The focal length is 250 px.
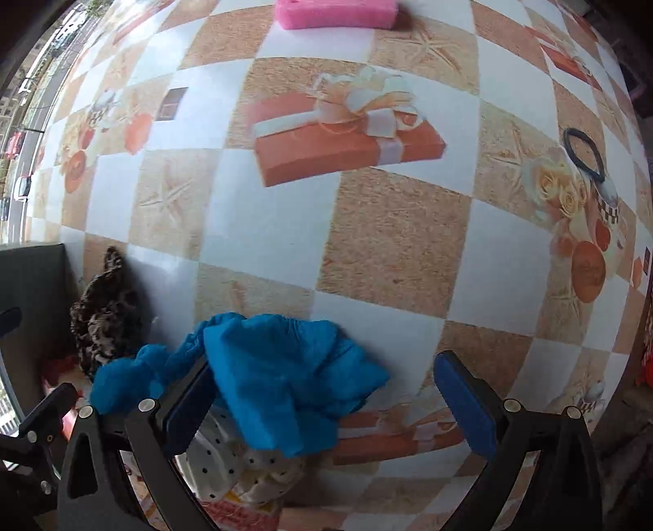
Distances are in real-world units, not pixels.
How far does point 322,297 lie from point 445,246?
2.54 inches

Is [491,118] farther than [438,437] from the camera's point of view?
No

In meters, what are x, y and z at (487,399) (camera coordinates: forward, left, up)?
(0.068, -0.055, -0.042)

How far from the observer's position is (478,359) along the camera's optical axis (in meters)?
0.118

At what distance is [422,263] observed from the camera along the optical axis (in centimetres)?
11.3

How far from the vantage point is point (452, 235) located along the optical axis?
11.0 centimetres

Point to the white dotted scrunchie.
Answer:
(229, 461)

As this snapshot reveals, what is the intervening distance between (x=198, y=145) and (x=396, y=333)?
0.482ft

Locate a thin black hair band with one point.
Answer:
(583,153)

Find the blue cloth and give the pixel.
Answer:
(277, 367)

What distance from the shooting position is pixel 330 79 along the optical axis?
101 millimetres

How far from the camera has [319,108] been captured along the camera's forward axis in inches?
4.13

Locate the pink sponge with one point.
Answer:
(335, 12)

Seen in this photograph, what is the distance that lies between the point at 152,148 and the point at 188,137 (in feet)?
0.100

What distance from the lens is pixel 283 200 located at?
0.114 m

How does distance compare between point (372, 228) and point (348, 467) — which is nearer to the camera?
point (372, 228)

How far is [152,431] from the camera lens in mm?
49

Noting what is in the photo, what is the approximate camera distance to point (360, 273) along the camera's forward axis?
116 millimetres

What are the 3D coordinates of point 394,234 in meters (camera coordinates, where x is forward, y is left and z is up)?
(0.112, -0.030, 0.021)

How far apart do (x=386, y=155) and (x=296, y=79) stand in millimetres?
66
